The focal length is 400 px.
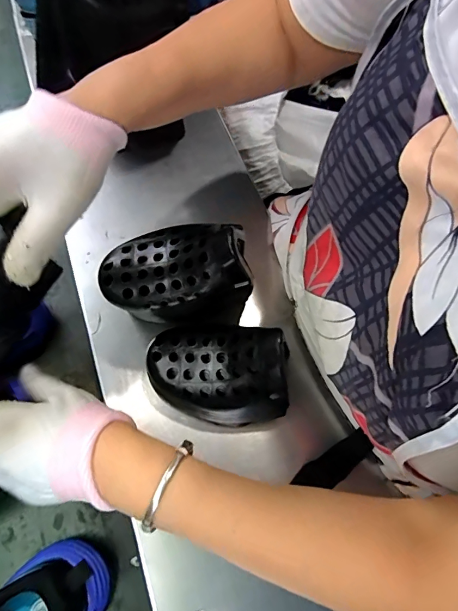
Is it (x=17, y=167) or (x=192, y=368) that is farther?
(x=192, y=368)

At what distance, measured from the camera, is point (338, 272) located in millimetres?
289

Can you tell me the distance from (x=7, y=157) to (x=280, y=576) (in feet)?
0.95

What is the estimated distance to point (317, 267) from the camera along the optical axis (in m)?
0.31

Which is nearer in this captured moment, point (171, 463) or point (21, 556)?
point (171, 463)

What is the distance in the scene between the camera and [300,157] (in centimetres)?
71.6

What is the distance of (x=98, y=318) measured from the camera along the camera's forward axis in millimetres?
417

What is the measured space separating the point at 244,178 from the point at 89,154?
0.972ft

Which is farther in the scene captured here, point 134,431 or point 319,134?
point 319,134

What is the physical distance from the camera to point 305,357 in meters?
0.42

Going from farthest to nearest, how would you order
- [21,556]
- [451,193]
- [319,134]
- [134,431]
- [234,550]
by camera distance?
[319,134] > [21,556] > [134,431] > [234,550] > [451,193]

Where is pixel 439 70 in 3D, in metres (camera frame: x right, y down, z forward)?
(0.095, -0.106, 0.181)

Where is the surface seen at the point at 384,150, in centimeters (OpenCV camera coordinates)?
(8.2, -8.2, 21.1)

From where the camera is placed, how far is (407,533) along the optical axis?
0.23 meters

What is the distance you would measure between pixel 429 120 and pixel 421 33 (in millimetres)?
42

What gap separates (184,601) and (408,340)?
28.4cm

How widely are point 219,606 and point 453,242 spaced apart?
1.068ft

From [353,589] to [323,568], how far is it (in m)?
0.02

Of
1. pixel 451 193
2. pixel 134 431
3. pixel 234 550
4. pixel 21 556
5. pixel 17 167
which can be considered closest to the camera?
pixel 451 193

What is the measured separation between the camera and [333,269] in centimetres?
29.2

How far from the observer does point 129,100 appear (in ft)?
0.84

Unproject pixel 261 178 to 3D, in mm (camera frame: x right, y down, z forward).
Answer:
(59, -228, 722)

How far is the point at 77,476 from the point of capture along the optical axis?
0.872ft
